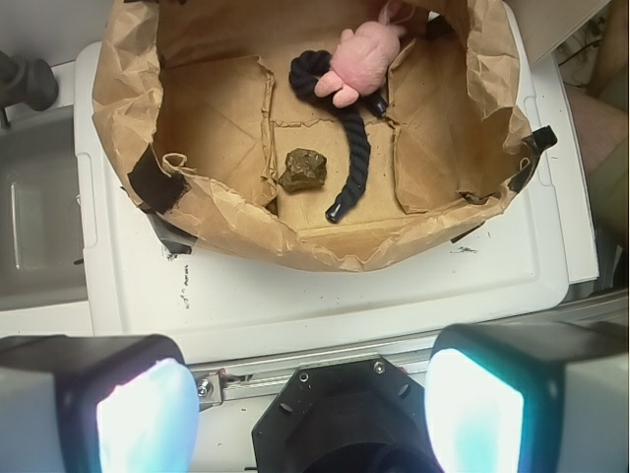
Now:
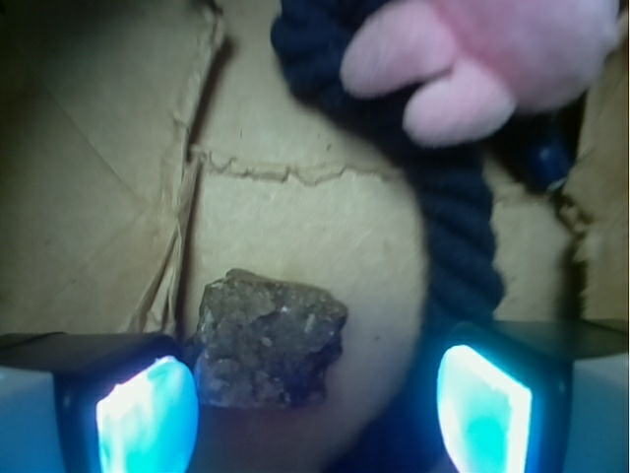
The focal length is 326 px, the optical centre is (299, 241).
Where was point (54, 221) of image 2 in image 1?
[224, 149]
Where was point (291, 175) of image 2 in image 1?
[302, 124]
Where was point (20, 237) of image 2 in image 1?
[211, 157]
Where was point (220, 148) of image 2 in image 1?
[278, 118]
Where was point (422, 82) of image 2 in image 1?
[336, 91]
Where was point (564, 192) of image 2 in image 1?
[386, 116]
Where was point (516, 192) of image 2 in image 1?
[374, 119]
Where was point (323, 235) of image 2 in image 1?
[315, 141]
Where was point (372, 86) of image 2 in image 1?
[323, 94]
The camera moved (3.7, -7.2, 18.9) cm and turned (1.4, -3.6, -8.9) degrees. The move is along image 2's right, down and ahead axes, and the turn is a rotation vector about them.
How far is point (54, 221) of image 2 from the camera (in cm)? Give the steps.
Same point in image 1: (224, 149)
Lens distortion: too large to triangulate
Estimated depth ≈ 8.9 cm
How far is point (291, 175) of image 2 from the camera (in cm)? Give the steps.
Same point in image 1: (302, 124)
Lens distortion: small
Without the rotation = (302, 124) rotated by (-1.4, 3.6, 8.9) degrees = (340, 136)
Shift in x = 340 - 291 = 49 px
Pixels from centre = 340 - 299 = 41 px
Depth = (focal length × move right - pixels from centre × move ahead) / shift = (326 × 3.7 - 41 × 18.9) / 49 = (1206.2 - 774.9) / 49 = 431.3 / 49 = 8.8 cm
